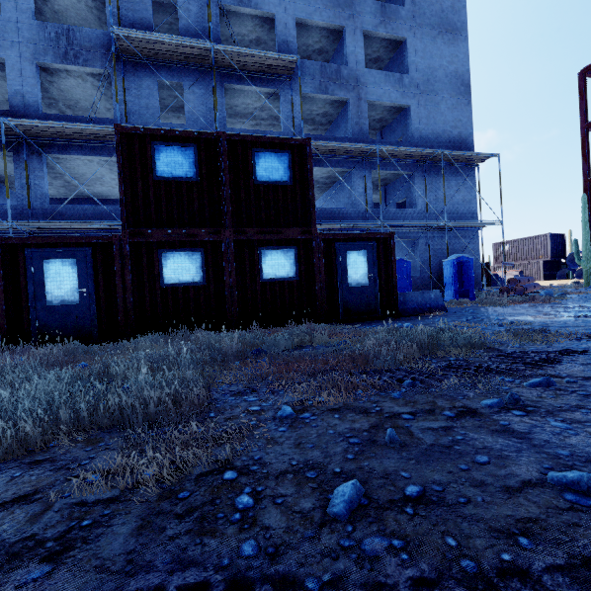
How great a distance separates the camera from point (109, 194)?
21.1 meters

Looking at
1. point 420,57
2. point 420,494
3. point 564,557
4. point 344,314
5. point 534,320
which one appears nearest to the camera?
point 564,557

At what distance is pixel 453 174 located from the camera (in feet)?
64.6

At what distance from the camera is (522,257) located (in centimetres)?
3322

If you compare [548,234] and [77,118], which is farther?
[548,234]

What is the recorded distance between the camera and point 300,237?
345 inches

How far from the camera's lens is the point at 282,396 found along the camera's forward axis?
3035 mm

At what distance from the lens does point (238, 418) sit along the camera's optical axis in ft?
8.43

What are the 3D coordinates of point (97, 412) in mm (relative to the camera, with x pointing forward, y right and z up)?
(2808, -1741, -1033)

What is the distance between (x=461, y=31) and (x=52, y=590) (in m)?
28.2

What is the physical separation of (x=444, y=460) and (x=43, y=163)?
60.5ft

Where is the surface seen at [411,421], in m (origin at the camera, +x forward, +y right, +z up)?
(2.28, 0.85, -0.92)

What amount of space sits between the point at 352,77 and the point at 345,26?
285cm

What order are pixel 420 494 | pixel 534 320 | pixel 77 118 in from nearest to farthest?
pixel 420 494 < pixel 534 320 < pixel 77 118

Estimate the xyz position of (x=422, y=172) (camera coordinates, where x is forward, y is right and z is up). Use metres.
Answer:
(19.11, 7.73, 7.45)

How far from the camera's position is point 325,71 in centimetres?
1753

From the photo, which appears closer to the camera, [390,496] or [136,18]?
[390,496]

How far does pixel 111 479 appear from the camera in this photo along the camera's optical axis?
1.80 m

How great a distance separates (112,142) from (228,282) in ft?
37.1

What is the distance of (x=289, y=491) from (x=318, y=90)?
2006 cm

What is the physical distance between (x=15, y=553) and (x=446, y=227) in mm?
19356

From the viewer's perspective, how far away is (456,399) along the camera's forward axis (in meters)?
2.65
